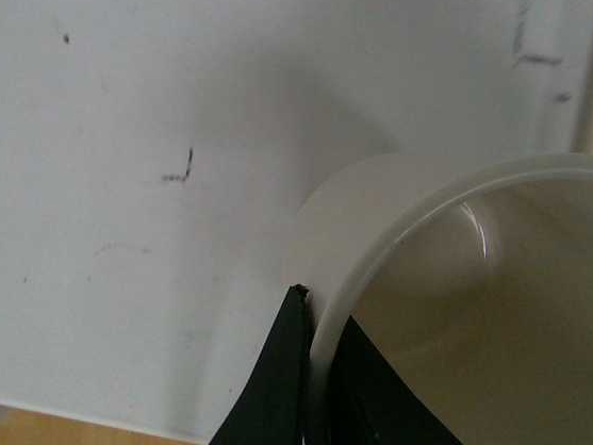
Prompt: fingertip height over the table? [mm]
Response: 91 mm

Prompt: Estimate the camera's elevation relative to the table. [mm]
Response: 192 mm

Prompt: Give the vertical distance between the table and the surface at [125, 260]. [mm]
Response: 0 mm

